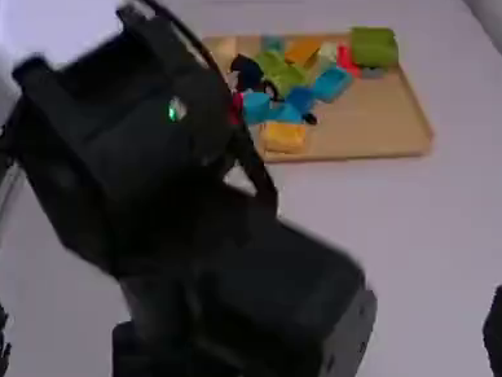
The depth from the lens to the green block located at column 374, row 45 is twenty-nine inches.
